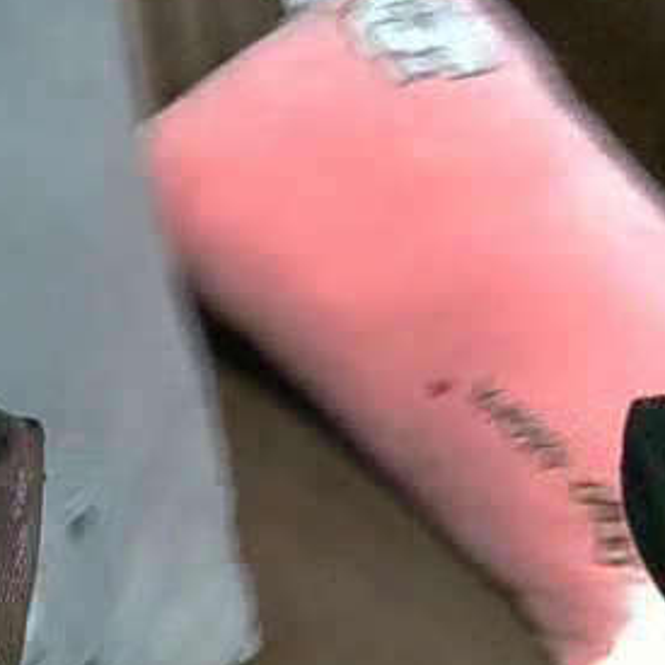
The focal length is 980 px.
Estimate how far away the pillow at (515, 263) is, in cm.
51.4
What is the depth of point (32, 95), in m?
0.37
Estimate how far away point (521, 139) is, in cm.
50.2
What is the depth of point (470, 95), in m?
0.51
